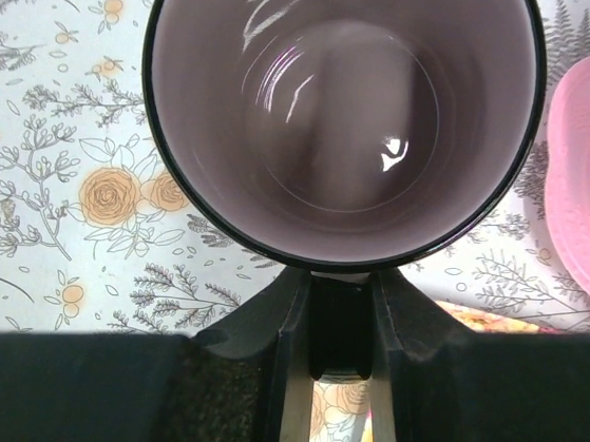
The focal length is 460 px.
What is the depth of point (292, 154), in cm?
14.9
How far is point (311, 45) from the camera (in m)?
0.146
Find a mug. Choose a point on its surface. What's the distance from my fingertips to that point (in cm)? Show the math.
Where the fingertips would meet: pixel (344, 251), depth ≈ 14.9 cm
Mug: pixel (344, 68), depth ≈ 15.1 cm
Ahead = object depth - fingertip depth = 15.1 - 14.9 = 0.2 cm
Right of the fingertips ≈ 0.0 cm
Down from the fingertips ≈ -6.1 cm
Distance = sqrt(ahead^2 + right^2 + down^2) = sqrt(0.2^2 + 0.0^2 + (-6.1)^2) = 6.1 cm
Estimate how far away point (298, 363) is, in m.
0.082
